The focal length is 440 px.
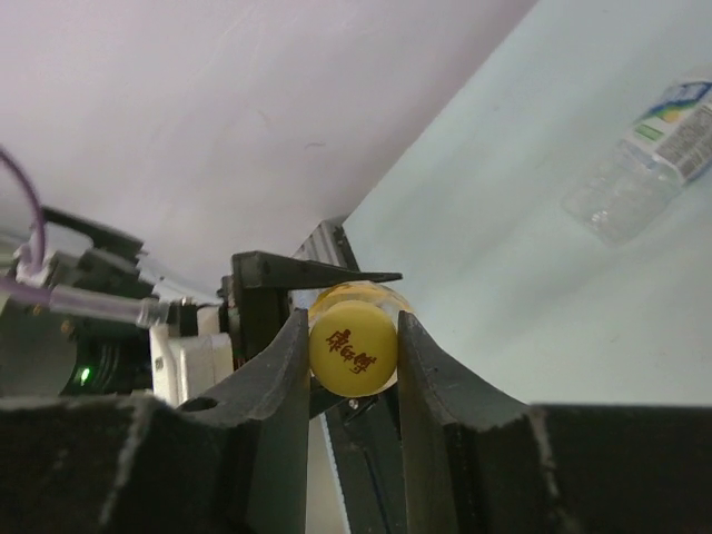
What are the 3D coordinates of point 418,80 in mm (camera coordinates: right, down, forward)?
(99, -324, 741)

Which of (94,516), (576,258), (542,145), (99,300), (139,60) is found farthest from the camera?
(139,60)

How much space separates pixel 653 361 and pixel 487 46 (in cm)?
57.9

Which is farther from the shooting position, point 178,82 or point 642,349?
point 178,82

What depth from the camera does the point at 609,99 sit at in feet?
1.641

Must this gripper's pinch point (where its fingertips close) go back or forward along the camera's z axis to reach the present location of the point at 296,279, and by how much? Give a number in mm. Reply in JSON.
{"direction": "forward", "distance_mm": 128}

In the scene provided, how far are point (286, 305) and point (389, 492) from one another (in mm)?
350

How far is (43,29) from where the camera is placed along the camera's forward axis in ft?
1.845

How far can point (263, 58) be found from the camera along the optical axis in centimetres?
65.5

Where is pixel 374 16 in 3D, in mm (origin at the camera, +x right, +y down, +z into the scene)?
(20, -385, 655)

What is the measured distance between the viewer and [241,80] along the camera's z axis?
2.193 feet

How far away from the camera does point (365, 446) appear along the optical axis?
1.905 ft

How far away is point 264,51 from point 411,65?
0.239 m

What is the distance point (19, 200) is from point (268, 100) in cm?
43.5

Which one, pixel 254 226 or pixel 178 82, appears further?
pixel 254 226

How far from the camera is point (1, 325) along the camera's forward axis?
0.765 feet

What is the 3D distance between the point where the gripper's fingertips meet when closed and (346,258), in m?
0.639

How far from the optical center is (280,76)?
0.679 metres

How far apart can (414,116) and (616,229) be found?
448 millimetres

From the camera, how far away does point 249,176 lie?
781 millimetres

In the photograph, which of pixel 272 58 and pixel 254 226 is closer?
pixel 272 58

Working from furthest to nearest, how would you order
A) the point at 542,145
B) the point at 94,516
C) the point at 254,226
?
the point at 254,226 → the point at 542,145 → the point at 94,516

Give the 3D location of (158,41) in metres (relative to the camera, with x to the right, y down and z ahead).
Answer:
(-0.284, -0.321, 0.604)

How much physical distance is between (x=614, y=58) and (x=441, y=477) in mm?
606

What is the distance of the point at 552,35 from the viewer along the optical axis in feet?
1.978

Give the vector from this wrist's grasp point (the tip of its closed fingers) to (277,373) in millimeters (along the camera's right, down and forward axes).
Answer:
(-16, 5, -58)

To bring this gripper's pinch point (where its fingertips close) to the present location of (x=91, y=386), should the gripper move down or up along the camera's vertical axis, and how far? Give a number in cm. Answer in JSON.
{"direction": "down", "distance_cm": 4.7}
